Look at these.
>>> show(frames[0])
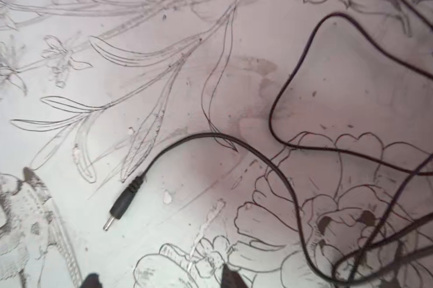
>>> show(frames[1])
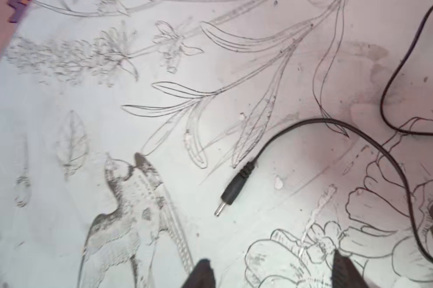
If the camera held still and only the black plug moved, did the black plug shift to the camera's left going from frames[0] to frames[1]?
no
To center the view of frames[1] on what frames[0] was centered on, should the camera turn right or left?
right
